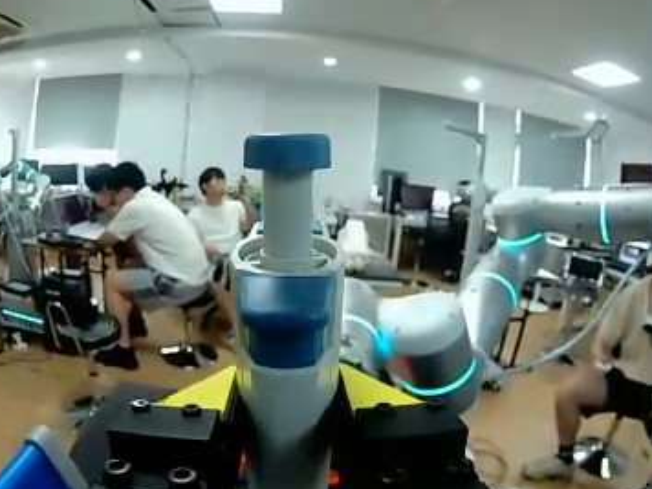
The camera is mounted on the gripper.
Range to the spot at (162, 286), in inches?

86.6 in, roughly.

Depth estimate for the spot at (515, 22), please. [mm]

Estimated at 2583 mm.

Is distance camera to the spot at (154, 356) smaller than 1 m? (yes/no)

no

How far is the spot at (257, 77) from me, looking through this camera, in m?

Depth: 4.961 m.

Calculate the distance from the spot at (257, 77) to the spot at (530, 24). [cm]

~364.7 cm

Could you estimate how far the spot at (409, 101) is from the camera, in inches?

211.6 in.

